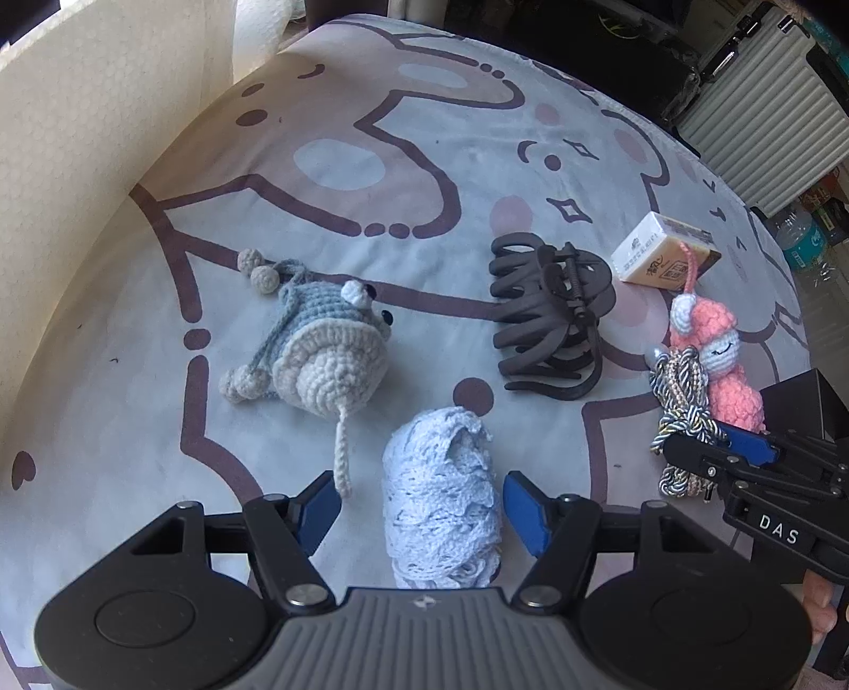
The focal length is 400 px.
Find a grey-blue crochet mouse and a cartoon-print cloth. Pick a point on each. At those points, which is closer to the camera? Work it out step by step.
Grey-blue crochet mouse: at (324, 339), depth ~ 14.1 cm
Cartoon-print cloth: at (404, 158), depth ~ 24.0 cm
Depths: 14.1 < 24.0
Closer to the camera: grey-blue crochet mouse
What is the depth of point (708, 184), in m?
0.36
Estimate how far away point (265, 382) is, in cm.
15.5
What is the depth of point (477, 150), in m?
0.26
